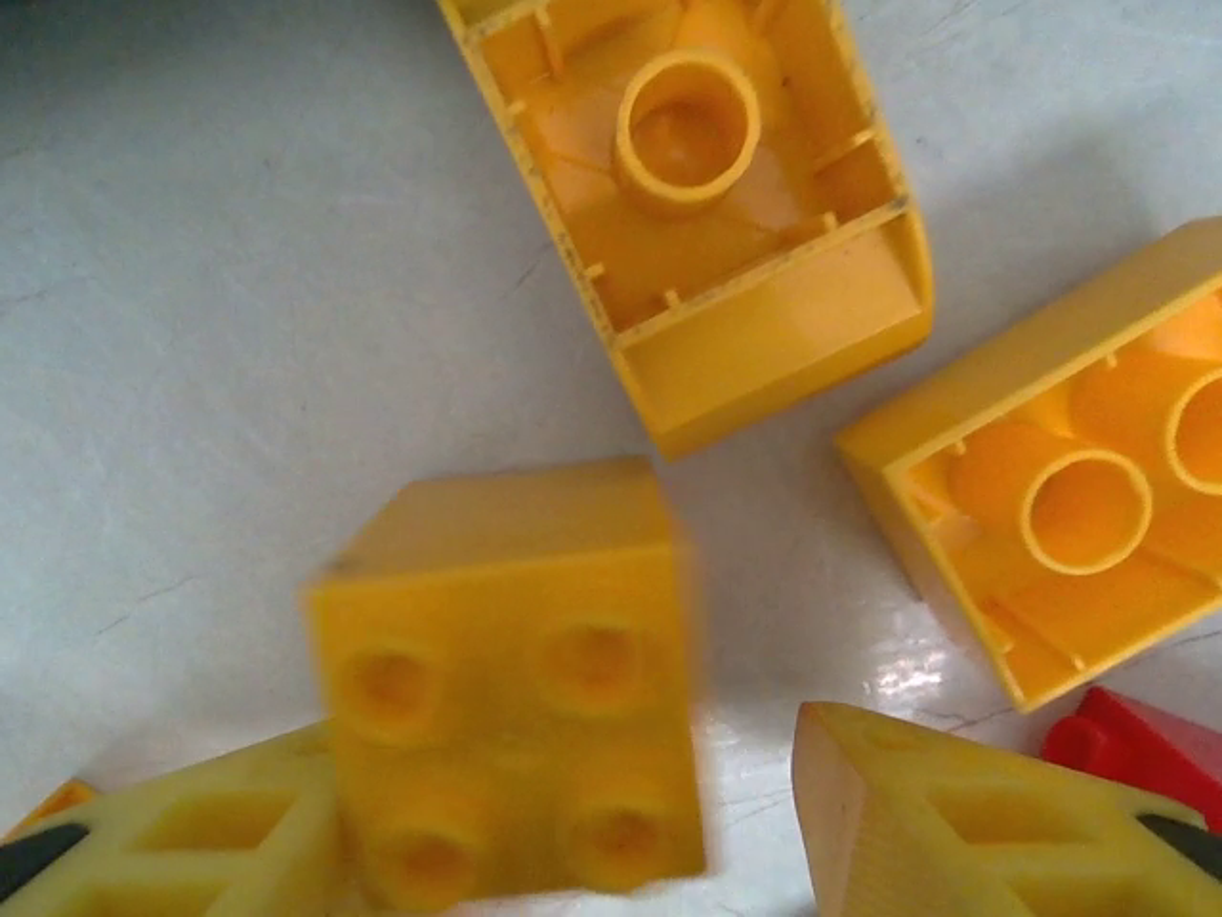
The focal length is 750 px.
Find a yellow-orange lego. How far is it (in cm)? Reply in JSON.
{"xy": [701, 148], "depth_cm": 8.0}
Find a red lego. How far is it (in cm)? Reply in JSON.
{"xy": [1121, 740], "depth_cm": 9.3}
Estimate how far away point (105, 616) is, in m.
0.10
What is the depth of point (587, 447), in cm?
9.7
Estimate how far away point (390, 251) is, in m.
0.09
